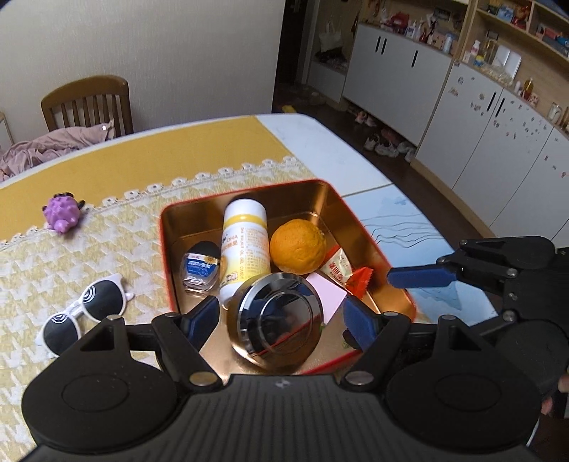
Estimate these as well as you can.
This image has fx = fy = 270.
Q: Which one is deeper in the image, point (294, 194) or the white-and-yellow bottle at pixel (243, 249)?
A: point (294, 194)
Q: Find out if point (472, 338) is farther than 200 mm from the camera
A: no
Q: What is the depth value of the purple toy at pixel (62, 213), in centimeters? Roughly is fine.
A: 24 cm
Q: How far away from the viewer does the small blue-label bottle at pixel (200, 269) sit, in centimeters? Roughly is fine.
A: 24 cm
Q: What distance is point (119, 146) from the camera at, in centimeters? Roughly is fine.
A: 40 cm
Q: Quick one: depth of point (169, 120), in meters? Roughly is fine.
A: 1.05 m
